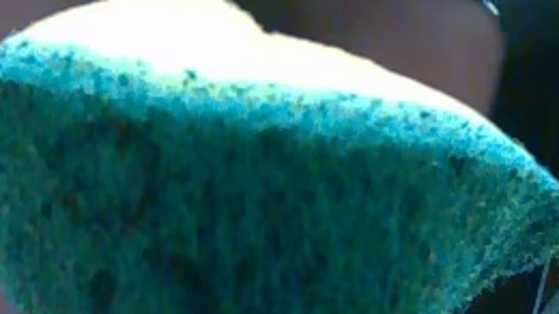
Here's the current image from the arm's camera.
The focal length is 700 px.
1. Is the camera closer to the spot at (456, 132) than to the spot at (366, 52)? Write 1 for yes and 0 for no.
1
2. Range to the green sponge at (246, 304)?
6.1 cm
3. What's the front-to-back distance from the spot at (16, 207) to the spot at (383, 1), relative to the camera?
16.3 cm
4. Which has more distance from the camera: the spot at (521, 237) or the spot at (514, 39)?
the spot at (514, 39)
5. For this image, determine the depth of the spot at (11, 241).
6.4 cm
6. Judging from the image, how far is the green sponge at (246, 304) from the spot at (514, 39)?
19.3 cm
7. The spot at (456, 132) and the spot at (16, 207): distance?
3.9 cm
